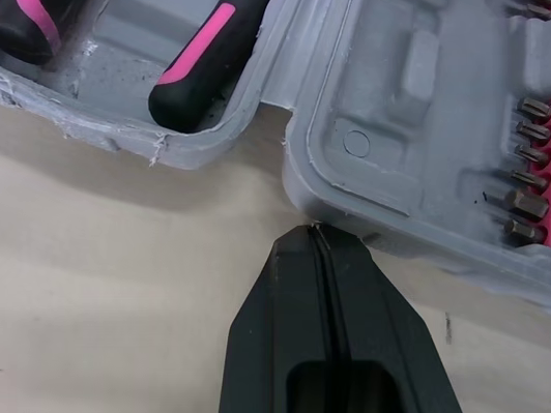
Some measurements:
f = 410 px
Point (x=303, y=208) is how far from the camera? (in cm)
about 9.1 cm
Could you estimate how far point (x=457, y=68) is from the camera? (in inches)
about 4.5 in
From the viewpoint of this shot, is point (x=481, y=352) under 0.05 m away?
no
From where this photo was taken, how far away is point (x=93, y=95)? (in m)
about 0.096 m
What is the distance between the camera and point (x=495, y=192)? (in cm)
about 10.4 cm
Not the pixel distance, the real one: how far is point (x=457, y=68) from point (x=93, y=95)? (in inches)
about 3.9 in
